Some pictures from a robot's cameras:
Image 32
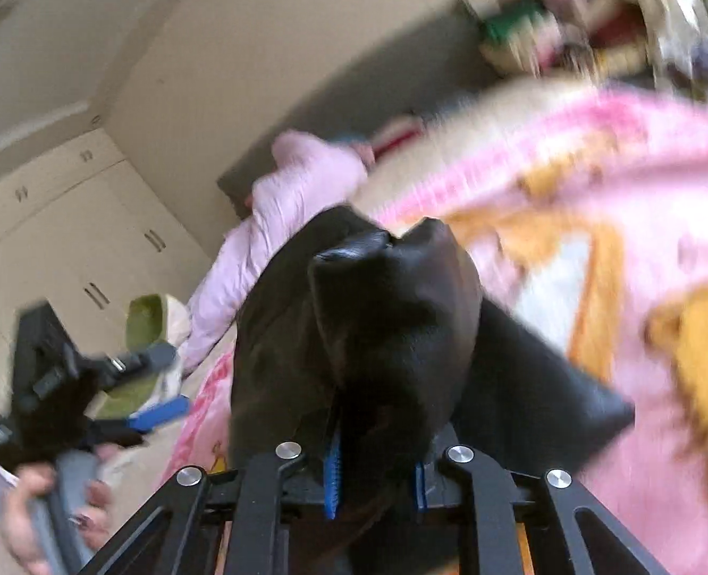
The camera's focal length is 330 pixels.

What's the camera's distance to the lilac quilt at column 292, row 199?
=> 103.0cm.
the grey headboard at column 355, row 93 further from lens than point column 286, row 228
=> Yes.
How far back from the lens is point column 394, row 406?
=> 7.6cm.
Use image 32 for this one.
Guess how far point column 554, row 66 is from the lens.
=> 98.6cm.
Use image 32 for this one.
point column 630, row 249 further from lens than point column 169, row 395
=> No.
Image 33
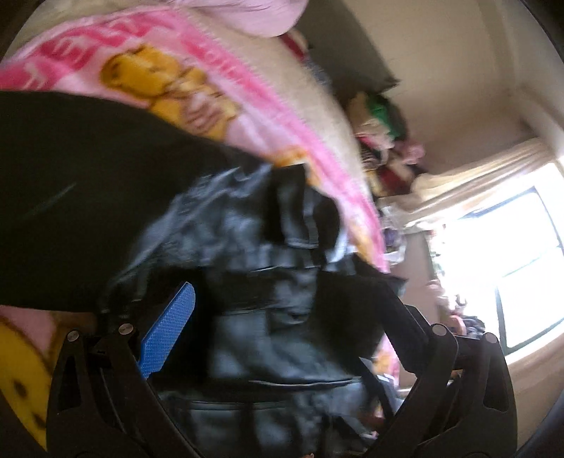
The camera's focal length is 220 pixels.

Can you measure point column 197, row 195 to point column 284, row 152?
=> 25.3cm.
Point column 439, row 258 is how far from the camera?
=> 166.8cm.
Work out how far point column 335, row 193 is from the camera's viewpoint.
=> 53.6cm.
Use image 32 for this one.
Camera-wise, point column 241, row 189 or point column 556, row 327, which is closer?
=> Point column 556, row 327.
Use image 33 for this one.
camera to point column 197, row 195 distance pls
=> 16.3cm.
